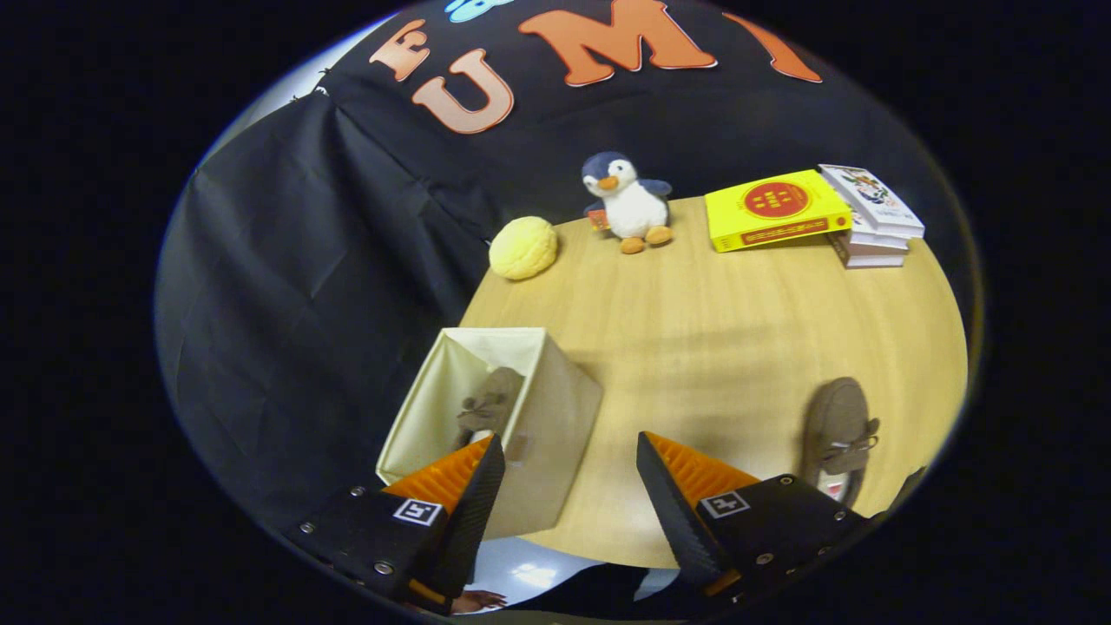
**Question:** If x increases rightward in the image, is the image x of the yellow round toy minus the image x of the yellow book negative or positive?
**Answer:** negative

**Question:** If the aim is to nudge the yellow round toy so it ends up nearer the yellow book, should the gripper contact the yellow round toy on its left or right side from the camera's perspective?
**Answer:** left

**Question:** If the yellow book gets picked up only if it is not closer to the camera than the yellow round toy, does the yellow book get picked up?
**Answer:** no

